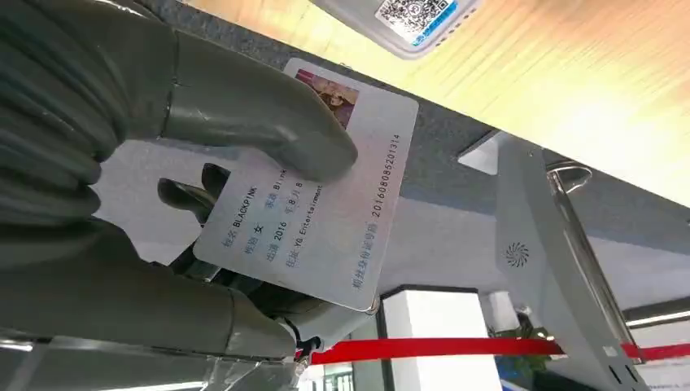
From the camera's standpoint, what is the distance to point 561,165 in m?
1.713

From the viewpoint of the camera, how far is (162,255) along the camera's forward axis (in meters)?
2.360
